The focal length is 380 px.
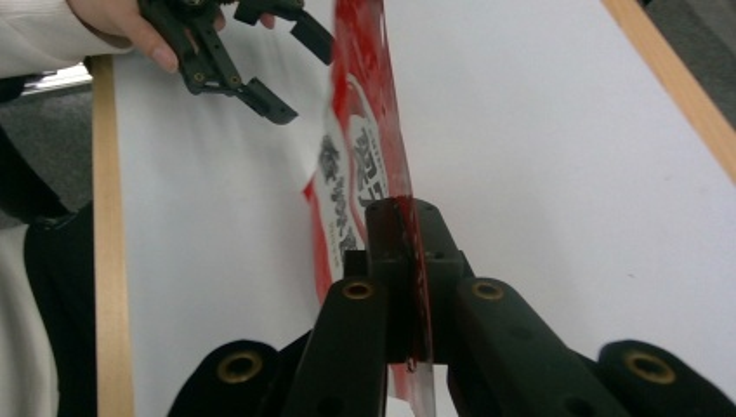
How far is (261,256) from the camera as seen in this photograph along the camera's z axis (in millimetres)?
287

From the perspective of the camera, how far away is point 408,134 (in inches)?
13.00

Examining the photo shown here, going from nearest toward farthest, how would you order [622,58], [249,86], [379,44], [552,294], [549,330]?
[549,330] → [379,44] → [249,86] → [552,294] → [622,58]

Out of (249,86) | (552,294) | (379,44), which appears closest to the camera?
(379,44)

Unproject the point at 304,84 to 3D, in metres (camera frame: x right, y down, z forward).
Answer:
(-0.057, -0.113, 0.345)

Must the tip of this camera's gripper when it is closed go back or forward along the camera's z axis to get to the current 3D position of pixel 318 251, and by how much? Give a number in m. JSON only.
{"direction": "forward", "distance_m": 0.165}

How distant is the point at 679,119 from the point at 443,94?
0.220 m

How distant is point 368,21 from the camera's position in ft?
0.356

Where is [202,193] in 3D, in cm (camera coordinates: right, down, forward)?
(-13.3, -1.1, 30.2)

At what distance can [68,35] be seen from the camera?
0.297 meters

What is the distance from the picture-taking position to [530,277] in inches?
11.36

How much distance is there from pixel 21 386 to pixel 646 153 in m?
0.585

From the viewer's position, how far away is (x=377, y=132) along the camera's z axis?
0.117 metres

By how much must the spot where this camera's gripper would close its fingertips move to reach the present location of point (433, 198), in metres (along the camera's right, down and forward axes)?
(0.045, -0.014, 0.197)

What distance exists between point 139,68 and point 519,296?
388mm

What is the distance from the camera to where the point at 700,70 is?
48.21 inches

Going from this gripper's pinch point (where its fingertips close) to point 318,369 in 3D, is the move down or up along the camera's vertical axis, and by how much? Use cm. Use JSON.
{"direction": "down", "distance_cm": 1.7}

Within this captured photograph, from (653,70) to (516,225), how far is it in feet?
0.804

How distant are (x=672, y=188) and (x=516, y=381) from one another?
0.364m

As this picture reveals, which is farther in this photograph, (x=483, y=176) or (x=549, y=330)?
(x=483, y=176)

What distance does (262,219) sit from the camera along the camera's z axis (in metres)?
0.297

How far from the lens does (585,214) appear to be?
309mm

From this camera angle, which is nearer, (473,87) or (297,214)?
(297,214)

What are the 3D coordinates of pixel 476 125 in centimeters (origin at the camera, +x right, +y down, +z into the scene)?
(9.7, -7.3, 33.6)

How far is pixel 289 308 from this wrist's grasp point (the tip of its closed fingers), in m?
0.187

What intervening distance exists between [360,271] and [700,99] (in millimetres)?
454

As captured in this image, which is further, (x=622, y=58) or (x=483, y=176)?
(x=622, y=58)
